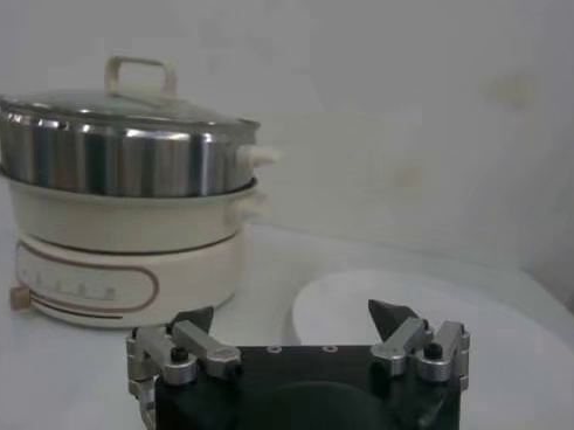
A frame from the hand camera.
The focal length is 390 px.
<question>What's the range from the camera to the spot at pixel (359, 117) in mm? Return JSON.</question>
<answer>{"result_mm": 731}</answer>
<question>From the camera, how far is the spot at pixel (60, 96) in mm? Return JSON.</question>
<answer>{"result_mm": 397}</answer>
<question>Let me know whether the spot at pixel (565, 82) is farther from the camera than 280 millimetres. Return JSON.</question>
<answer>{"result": true}</answer>
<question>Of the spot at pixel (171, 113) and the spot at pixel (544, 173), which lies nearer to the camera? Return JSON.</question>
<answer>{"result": "spot at pixel (171, 113)"}</answer>
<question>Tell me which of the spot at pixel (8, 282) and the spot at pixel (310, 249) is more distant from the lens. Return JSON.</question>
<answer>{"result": "spot at pixel (310, 249)"}</answer>
